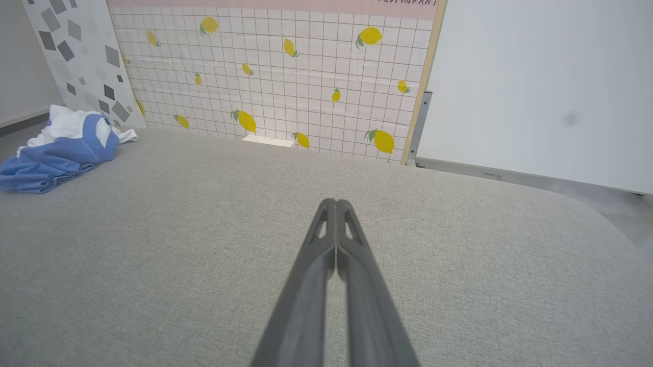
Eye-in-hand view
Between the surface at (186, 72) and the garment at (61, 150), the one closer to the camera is the garment at (61, 150).
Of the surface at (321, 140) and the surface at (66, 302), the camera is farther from the surface at (321, 140).
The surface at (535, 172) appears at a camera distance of 106cm.
